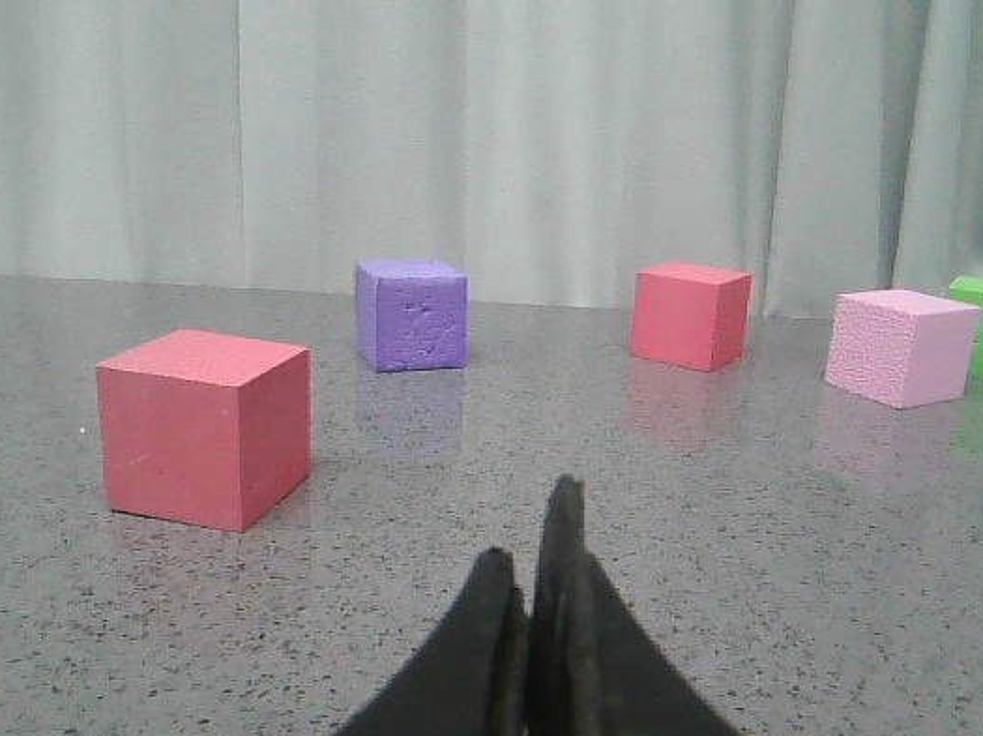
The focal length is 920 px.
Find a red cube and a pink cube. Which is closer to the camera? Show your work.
Red cube: pixel (201, 427), depth ≈ 35.2 cm
Pink cube: pixel (901, 345), depth ≈ 56.0 cm
Compare the depths: 35.2 < 56.0
Closer to the camera: red cube
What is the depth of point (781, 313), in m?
0.801
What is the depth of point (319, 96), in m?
0.735
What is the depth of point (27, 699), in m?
0.261
